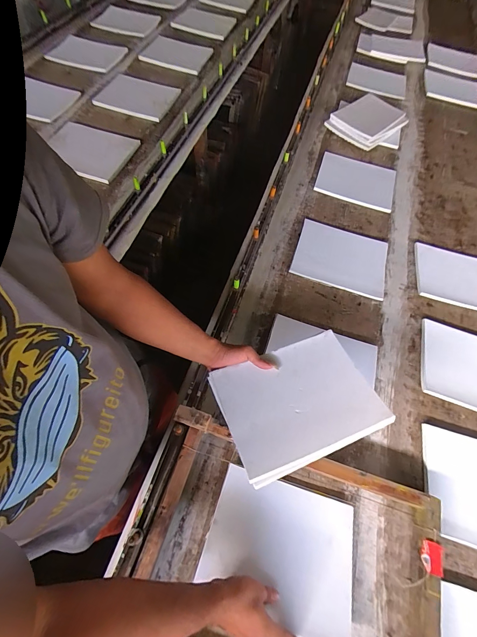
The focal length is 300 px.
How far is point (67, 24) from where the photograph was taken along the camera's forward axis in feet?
3.875

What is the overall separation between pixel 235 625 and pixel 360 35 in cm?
211.3

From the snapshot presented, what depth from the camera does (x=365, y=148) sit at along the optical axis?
1.103m

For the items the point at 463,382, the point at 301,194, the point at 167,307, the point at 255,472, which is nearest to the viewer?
the point at 255,472

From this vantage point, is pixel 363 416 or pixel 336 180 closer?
pixel 363 416

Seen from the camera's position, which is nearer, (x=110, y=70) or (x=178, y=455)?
(x=178, y=455)

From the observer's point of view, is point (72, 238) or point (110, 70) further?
point (110, 70)

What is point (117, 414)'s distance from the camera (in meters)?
0.420

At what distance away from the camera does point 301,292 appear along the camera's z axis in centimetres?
83.5

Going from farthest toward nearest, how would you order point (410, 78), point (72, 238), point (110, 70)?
point (410, 78) > point (110, 70) > point (72, 238)

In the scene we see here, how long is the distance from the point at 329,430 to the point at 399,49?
1.763m

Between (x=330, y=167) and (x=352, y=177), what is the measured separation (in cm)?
8.1

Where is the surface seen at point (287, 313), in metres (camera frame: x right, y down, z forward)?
(0.130, -0.012, 0.798)

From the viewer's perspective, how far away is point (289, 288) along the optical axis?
2.751 feet

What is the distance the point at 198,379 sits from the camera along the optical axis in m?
0.676

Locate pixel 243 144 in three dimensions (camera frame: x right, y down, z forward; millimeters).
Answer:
(27, -922, 1604)

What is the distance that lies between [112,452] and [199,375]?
0.279 m

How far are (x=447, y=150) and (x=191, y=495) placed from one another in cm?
143.7

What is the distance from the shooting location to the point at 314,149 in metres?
1.096

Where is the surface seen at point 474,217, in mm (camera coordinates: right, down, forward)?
(787, -335, 1010)

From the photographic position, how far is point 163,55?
125.9 cm

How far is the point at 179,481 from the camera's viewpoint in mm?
555

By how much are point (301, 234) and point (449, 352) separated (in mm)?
507
